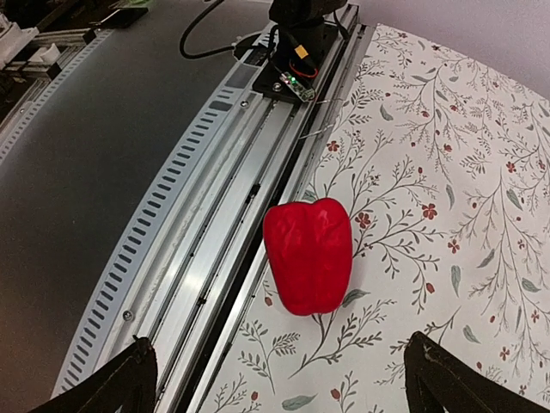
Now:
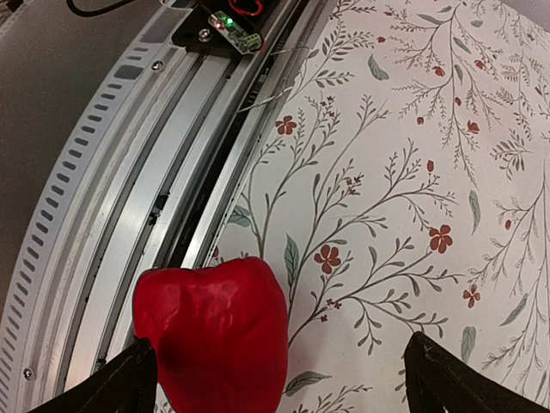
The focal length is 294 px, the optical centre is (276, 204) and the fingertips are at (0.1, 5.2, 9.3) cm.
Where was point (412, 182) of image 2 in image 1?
[409, 179]
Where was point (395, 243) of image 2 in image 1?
[401, 212]
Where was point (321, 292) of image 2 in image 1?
[360, 239]
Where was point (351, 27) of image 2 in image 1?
[368, 86]
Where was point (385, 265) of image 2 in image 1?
[396, 224]
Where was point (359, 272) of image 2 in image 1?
[382, 228]
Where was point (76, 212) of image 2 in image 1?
[190, 191]
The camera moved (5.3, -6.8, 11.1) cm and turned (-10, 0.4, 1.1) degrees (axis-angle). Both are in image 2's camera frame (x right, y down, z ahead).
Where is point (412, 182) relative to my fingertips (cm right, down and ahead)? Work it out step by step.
Match in image 1: (409, 179)
Lens distortion: noticeable, but triangulation still works here
Corrected for the turn = (409, 179) rotated by (10, -0.4, -1.1) degrees = (410, 124)
Parallax in y = 124 - 182 = -58 px
Pixels from centre = 124 - 204 = -80 px
Depth = (focal length · move down - pixels from centre · move ahead) / parallax = (294 · (-6.8) - (-80) · 11.1) / (-58) = (-1999.2 - (-888)) / (-58) = -1111.2 / (-58) = 19.2 cm
Right of the camera ≈ 9.5 cm
Down from the camera ≈ -1.6 cm
Offset = (right, down, depth) - fingertips = (9.5, -1.6, 19.2) - (0.1, 5.2, 9.3) = (9.4, -6.8, 9.9) cm
Would the fingertips close on that exact spot? no
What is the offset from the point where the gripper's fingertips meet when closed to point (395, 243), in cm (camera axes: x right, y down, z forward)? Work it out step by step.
Match in image 1: (401, 212)
Lens distortion: small
Corrected for the turn = (401, 212) rotated by (10, -0.4, -1.1) degrees = (400, 158)
Parallax in y = 158 - 243 = -85 px
Pixels from centre = 158 - 204 = -46 px
Depth = (focal length · move down - pixels from centre · move ahead) / parallax = (294 · (-6.8) - (-46) · 11.1) / (-85) = (-1999.2 - (-510.6)) / (-85) = -1488.6 / (-85) = 17.5 cm
Right of the camera ≈ 7.6 cm
Down from the camera ≈ 2.4 cm
Offset = (right, down, depth) - fingertips = (7.6, 2.4, 17.5) - (0.1, 5.2, 9.3) = (7.5, -2.8, 8.2) cm
Would the fingertips close on that exact spot? no
